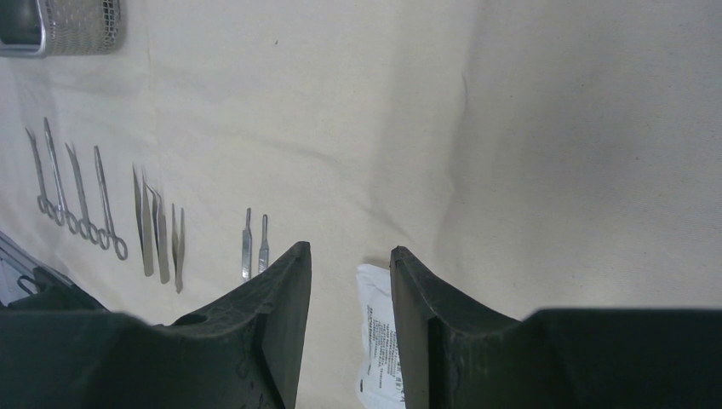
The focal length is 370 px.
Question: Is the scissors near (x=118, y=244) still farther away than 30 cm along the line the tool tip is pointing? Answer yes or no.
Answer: no

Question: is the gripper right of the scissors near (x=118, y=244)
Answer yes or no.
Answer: yes

